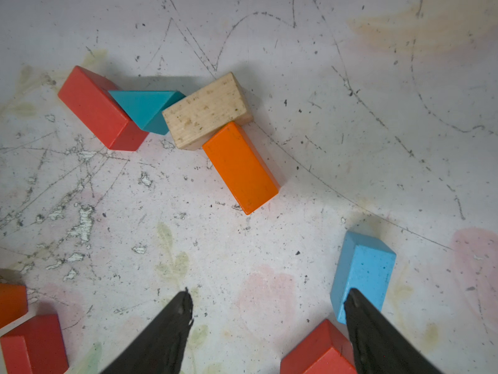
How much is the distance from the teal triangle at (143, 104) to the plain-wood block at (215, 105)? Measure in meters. 0.06 m
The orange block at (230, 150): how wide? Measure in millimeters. 31 mm
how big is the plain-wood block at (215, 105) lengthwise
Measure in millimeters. 60 mm
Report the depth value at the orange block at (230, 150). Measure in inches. 6 in
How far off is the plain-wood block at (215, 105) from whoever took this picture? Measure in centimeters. 15 cm
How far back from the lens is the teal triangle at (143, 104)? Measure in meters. 0.16 m
